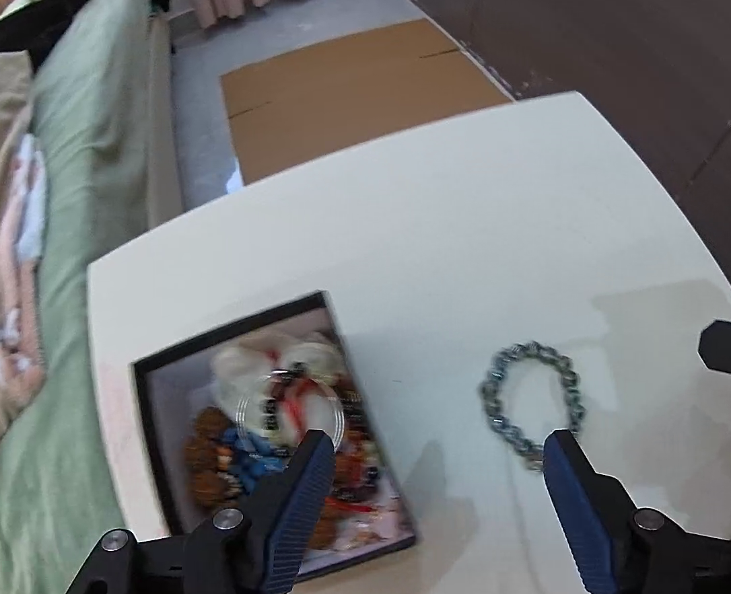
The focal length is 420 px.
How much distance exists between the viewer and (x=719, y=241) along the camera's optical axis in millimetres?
509

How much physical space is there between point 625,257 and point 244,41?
1.439m

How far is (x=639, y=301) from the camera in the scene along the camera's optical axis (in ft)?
0.754

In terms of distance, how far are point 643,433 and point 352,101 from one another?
1014 millimetres

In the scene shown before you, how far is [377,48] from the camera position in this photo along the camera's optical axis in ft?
3.614

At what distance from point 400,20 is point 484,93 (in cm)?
49.7

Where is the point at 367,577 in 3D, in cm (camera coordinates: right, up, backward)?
(-0.5, -14.7, -18.3)

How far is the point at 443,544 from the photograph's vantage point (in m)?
0.187

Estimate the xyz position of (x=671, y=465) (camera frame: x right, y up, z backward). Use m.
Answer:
(0.180, -0.101, -0.183)

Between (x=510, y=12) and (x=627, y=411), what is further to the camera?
(x=510, y=12)

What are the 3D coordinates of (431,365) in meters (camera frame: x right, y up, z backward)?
(0.037, -0.039, -0.230)

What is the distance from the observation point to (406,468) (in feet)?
0.679

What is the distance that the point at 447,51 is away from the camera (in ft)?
3.518

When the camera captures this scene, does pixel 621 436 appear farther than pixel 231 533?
Yes

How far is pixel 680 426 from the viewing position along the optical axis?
19.1 cm

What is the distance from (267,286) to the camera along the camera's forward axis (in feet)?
0.857

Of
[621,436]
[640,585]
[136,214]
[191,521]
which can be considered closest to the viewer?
[640,585]

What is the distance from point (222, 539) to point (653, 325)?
26.7 cm

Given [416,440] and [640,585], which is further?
[416,440]

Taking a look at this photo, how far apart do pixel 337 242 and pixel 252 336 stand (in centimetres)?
9.7

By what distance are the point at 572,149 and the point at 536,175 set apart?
4.7 cm

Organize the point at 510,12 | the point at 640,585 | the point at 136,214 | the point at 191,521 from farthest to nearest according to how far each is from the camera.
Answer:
the point at 510,12 > the point at 136,214 > the point at 191,521 > the point at 640,585

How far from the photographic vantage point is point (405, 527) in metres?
0.153
